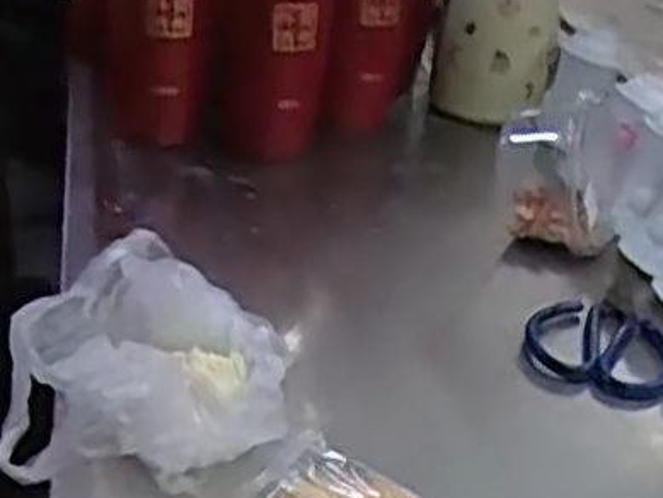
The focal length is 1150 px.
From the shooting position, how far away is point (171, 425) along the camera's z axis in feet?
1.81

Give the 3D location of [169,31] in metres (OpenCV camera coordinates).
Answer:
(-0.131, -0.175, 0.921)

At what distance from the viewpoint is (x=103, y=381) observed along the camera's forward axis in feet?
1.78

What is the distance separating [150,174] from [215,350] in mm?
356

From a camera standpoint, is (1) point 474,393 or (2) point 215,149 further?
(2) point 215,149

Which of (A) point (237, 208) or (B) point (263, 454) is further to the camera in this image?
(A) point (237, 208)

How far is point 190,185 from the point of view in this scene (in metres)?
0.92

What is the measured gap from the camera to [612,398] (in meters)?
0.72

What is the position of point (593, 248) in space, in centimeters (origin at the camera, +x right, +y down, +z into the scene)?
(19.4, -0.1, 85.7)

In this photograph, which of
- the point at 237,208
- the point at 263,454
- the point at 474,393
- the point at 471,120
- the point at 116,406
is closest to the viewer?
the point at 116,406

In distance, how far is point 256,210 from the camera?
2.970 feet

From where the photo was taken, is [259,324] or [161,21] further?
[161,21]

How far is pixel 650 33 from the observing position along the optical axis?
4.465 ft

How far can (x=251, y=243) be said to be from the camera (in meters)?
0.90

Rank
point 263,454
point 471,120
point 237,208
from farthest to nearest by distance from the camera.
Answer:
1. point 471,120
2. point 237,208
3. point 263,454

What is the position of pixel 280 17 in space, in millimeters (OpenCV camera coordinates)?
(-40, -178, 886)

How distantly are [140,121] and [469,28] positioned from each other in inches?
12.06

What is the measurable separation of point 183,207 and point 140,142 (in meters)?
0.11

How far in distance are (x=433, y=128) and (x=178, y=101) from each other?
0.28 m

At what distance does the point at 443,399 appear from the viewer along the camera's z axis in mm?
817

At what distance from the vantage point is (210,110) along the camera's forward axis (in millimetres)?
910

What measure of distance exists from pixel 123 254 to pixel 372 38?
434 mm

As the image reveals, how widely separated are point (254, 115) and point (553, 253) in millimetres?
253
